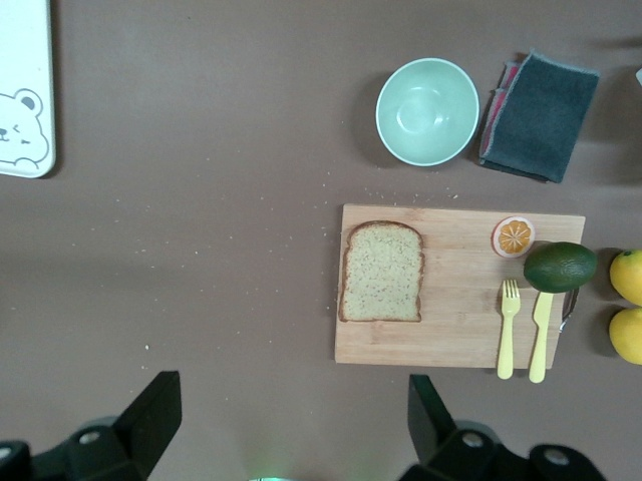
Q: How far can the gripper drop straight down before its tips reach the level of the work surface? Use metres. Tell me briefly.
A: The tool tip's height over the work surface is 0.380 m.
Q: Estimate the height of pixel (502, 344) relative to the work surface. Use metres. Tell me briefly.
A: Measured up from the work surface, pixel (502, 344) is at 0.016 m.
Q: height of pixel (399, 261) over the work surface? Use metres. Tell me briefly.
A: Pixel (399, 261) is 0.028 m above the work surface.
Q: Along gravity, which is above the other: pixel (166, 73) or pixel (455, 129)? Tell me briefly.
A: The one that's higher is pixel (455, 129).
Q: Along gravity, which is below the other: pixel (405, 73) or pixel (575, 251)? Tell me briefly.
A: The one that's lower is pixel (405, 73).
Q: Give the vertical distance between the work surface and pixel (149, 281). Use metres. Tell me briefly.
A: Relative to the work surface, the height of pixel (149, 281) is 0.000 m.
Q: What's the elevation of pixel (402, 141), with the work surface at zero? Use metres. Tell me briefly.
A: Relative to the work surface, the height of pixel (402, 141) is 0.019 m.
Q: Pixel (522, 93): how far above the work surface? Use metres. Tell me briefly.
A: Relative to the work surface, the height of pixel (522, 93) is 0.015 m.
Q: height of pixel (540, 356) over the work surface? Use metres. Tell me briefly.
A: Pixel (540, 356) is 0.017 m above the work surface.
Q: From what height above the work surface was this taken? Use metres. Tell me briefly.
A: The lens's height over the work surface is 0.523 m.
